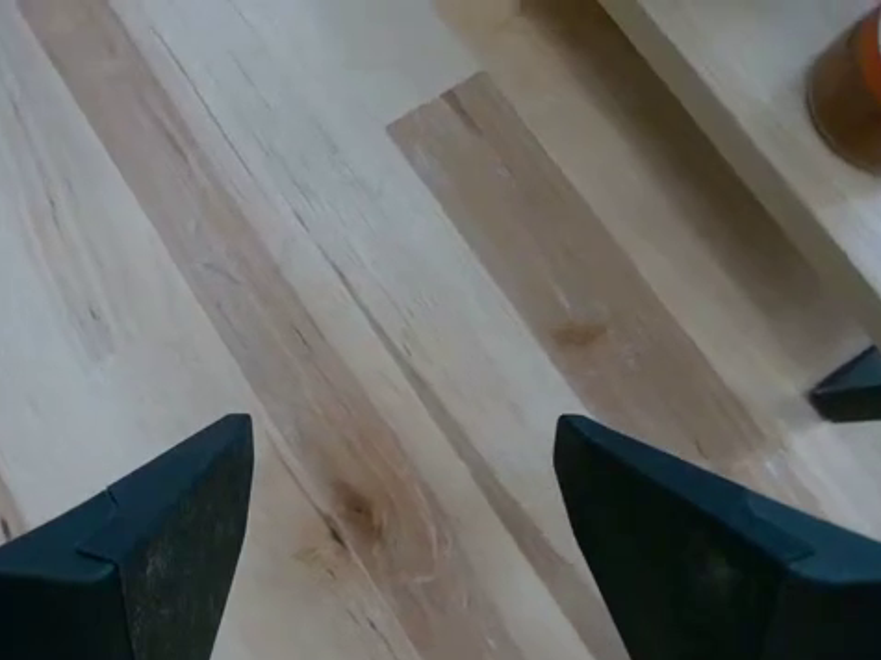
How far into the scene is the orange-labelled spice jar located at (872, 71), counting from the camera?
A: 11.2 inches
B: 5.7 inches
Answer: B
With respect to the gripper, is the orange-labelled spice jar located at (872, 71) located on the left or on the right?
A: right
B: left
Answer: A
In the wrist-mounted camera's frame, is an up or a down shift needed to point at the orange-labelled spice jar located at (872, 71)?
A: up
B: down
Answer: A
